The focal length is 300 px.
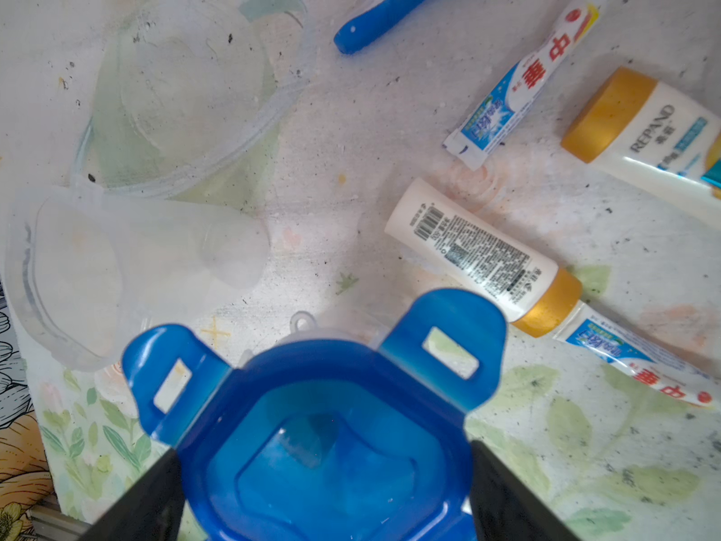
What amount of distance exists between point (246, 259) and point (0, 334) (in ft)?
1.41

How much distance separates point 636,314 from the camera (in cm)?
21.2

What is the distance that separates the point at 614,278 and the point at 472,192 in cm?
10.0

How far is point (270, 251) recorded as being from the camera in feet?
0.82

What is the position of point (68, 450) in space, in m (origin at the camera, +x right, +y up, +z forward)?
(-0.384, -0.220, 0.344)

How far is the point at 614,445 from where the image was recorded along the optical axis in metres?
0.23

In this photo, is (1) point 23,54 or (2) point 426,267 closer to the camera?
(2) point 426,267

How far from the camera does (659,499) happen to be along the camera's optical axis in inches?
8.98

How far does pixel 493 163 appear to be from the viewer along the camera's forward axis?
0.21m

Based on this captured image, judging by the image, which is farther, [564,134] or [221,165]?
[221,165]

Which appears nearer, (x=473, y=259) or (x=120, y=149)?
(x=473, y=259)

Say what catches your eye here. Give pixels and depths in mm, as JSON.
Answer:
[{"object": "bottle", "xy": [484, 262], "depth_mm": 198}]

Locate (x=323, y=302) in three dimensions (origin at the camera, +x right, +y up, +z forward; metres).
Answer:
(-0.032, -0.025, 0.248)

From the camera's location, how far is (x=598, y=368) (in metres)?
0.22

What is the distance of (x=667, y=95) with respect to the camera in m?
0.17

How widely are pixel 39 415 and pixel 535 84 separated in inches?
24.15

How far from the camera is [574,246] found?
0.695 ft

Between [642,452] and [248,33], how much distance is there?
39.3cm
